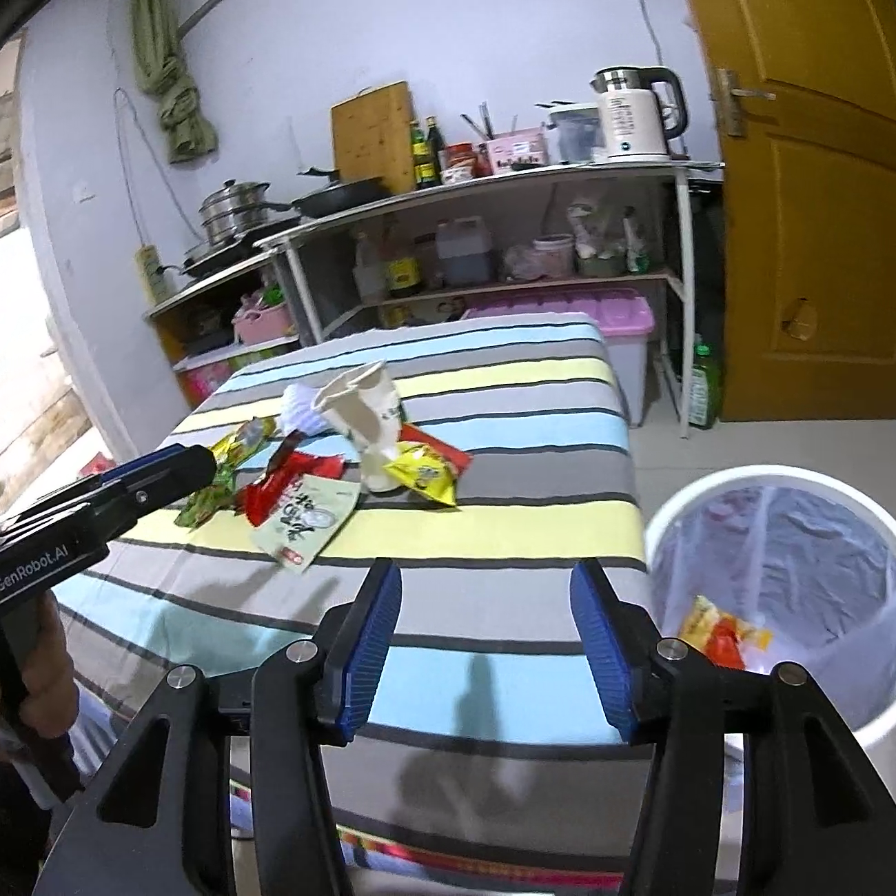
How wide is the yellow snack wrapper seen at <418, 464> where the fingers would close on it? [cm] Close to 3 cm.
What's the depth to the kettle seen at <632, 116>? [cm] 61 cm from the camera.
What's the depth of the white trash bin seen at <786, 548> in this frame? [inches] That's 12 in.
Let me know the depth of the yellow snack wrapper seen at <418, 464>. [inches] I'd say 11 in.
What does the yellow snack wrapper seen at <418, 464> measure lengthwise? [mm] Somewhere around 43 mm.
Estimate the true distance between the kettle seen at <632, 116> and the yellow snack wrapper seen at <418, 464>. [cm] Looks like 86 cm.
